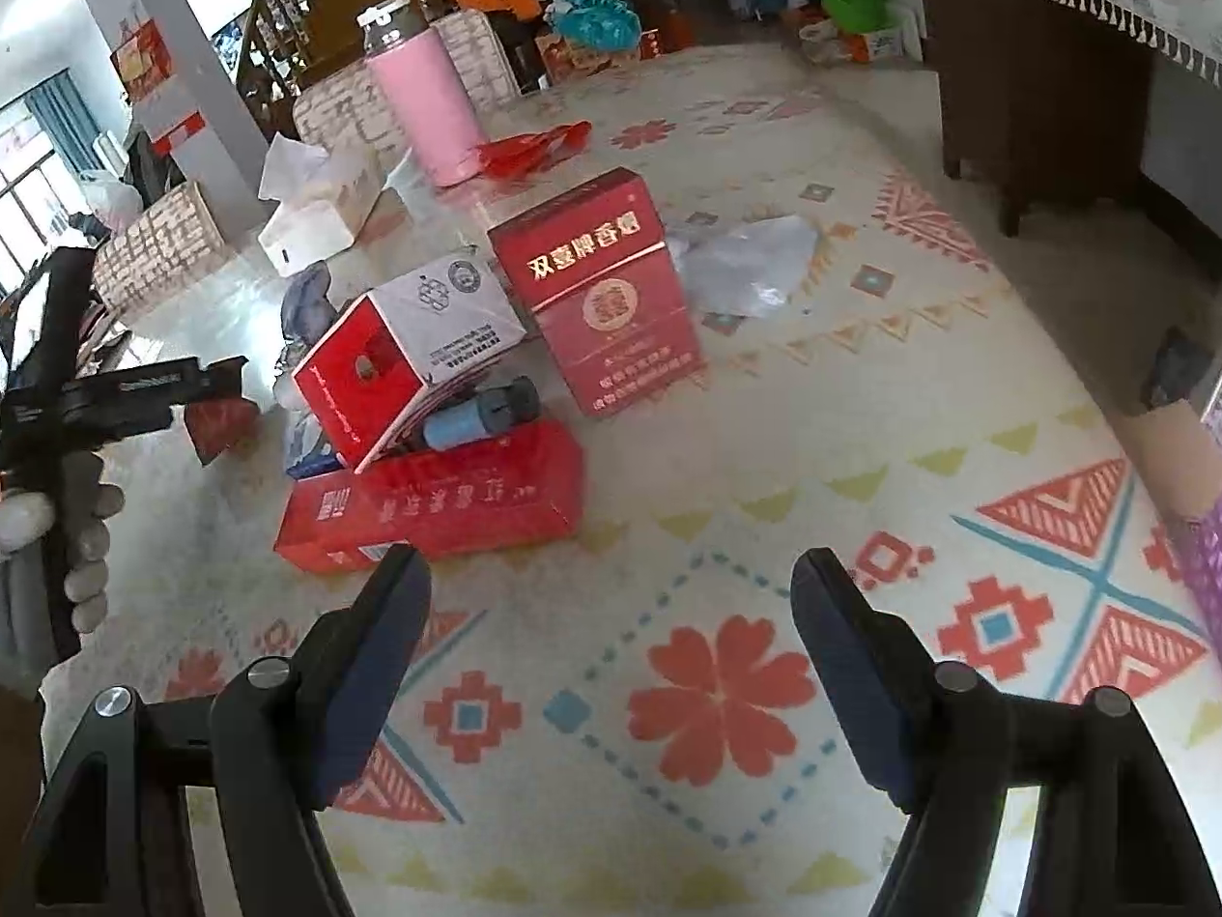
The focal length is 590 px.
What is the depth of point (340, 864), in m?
0.14
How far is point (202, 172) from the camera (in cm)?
231.0
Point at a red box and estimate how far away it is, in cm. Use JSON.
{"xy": [584, 258], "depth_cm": 19.7}
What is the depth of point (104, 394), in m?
0.21
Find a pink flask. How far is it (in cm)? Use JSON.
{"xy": [413, 71], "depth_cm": 42.1}
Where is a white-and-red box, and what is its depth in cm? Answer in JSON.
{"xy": [408, 341], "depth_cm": 18.5}
